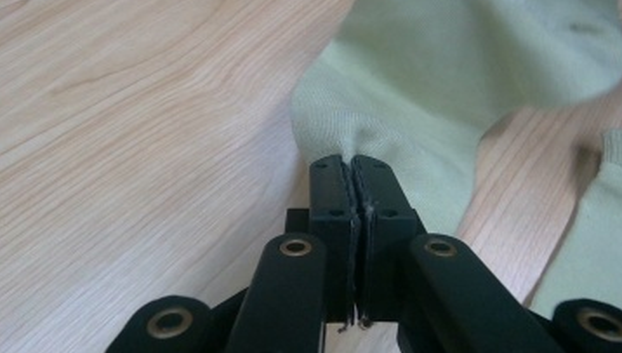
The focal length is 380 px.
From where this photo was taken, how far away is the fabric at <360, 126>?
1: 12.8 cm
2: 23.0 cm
1
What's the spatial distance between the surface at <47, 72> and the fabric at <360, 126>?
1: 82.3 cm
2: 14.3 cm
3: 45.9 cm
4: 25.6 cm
2
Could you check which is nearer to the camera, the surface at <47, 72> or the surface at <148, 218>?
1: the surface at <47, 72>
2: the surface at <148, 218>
2
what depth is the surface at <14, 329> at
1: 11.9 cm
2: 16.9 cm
1
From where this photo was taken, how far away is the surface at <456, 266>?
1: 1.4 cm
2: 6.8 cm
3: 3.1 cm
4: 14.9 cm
2
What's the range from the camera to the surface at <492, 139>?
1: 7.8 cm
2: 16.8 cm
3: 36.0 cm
2
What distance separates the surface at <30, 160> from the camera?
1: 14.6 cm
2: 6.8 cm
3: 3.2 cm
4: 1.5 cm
1
